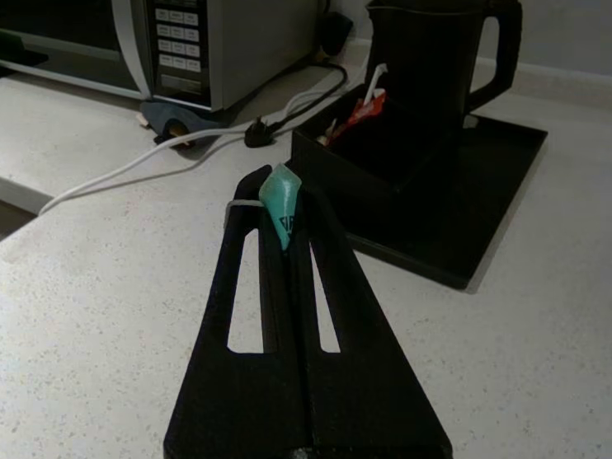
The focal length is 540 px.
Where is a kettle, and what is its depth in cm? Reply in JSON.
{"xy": [426, 15], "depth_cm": 58.3}
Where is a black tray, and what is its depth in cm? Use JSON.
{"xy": [419, 208], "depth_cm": 56.7}
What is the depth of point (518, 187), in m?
0.609
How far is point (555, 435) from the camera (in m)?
0.369
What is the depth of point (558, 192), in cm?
61.4
